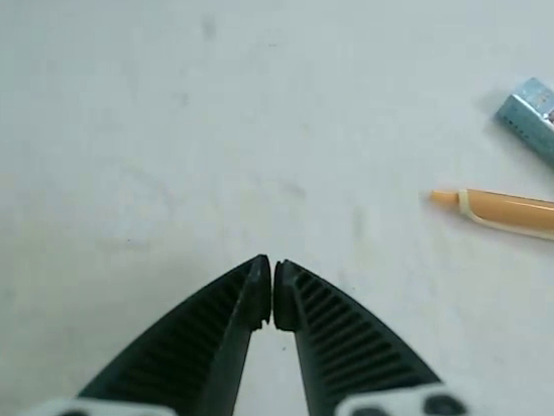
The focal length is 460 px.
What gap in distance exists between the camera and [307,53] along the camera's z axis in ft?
0.712

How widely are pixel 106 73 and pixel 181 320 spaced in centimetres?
15.8

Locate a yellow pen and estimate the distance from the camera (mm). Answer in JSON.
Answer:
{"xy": [536, 216], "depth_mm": 178}

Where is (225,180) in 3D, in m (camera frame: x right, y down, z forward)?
(-0.023, -0.012, 0.200)

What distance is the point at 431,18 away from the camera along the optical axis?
0.218 metres

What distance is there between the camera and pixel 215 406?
0.092 meters

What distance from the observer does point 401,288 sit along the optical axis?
7.16 inches

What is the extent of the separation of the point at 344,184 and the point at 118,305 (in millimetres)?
106

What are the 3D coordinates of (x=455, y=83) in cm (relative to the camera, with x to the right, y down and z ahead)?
(8.1, -5.7, 20.7)

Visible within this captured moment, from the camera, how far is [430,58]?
8.34 inches

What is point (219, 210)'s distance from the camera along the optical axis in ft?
0.644

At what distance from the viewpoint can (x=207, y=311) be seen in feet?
0.359

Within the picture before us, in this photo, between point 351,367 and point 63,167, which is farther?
point 63,167

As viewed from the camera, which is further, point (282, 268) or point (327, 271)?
point (327, 271)

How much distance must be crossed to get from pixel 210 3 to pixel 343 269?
0.147 meters

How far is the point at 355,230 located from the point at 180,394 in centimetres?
12.0

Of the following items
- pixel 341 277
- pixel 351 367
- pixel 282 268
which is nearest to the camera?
pixel 351 367

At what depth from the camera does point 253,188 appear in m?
0.198
